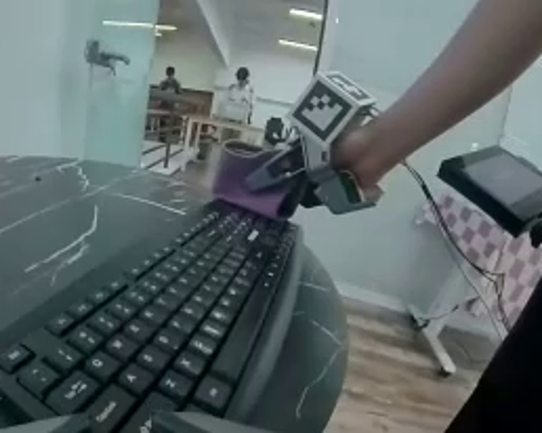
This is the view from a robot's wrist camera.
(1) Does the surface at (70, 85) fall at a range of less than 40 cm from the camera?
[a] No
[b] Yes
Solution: a
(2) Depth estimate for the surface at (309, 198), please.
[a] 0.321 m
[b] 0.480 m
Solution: b
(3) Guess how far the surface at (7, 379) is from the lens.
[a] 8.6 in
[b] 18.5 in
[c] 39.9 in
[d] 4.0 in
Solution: d
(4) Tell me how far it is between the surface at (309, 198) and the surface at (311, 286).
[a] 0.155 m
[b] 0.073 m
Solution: a
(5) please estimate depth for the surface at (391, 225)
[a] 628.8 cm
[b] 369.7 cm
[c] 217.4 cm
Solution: c
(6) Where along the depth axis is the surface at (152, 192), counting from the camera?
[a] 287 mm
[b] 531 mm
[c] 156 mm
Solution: b
